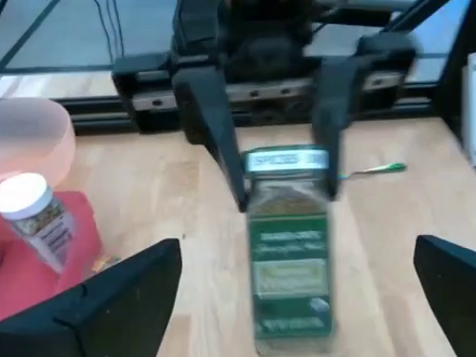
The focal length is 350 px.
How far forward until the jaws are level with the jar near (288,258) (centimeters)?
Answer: 4.6cm
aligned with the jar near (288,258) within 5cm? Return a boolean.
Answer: true
